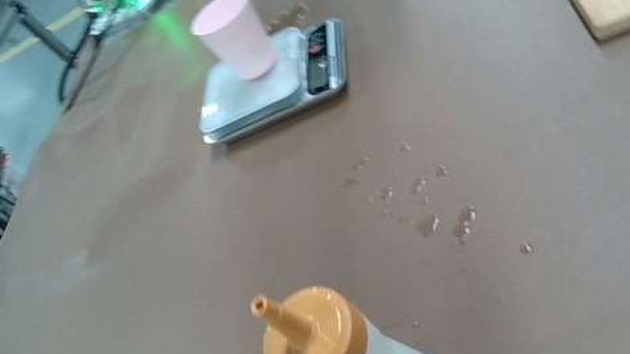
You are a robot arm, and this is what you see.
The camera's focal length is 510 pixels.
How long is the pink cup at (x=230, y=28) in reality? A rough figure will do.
0.10 meters
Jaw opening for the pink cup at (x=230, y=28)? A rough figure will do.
0.07 meters
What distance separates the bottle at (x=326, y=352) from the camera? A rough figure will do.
0.25 meters
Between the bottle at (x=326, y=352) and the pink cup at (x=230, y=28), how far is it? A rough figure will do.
0.46 meters
